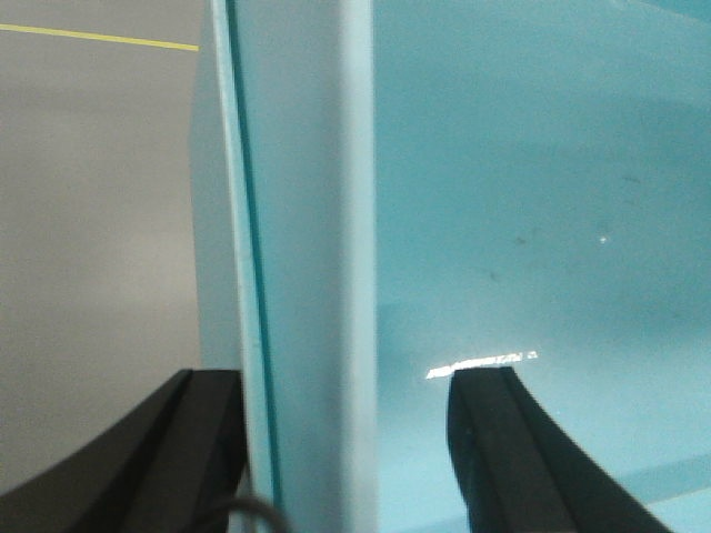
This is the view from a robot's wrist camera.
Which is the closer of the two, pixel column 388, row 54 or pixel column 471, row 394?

Pixel column 471, row 394.

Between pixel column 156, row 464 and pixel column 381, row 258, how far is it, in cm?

13.3 centimeters.

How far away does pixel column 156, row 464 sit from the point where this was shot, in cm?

8.0 centimeters.

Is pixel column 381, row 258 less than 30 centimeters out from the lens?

Yep.

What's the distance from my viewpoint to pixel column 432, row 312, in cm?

20.4 centimeters.

